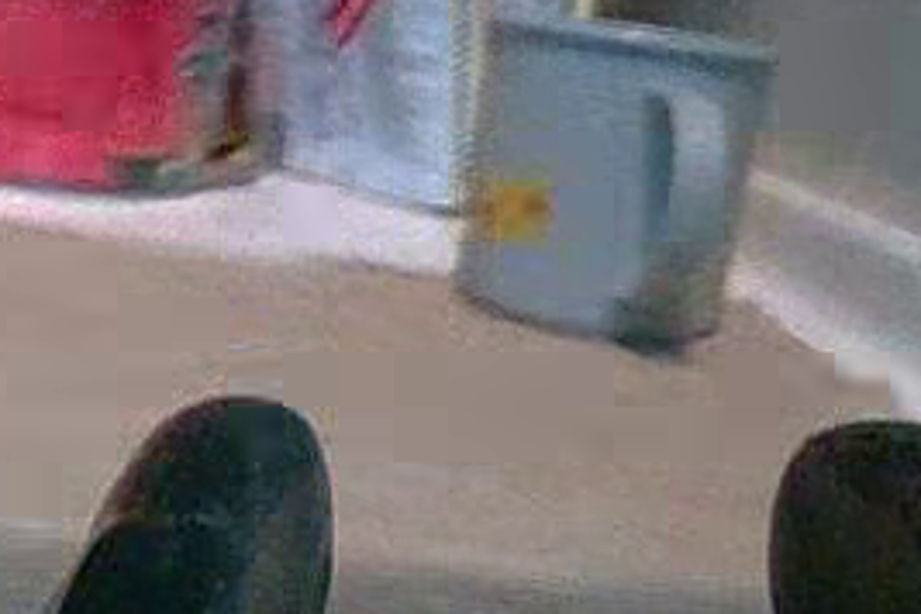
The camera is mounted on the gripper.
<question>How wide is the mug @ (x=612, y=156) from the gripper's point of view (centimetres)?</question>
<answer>About 7.1 cm</answer>
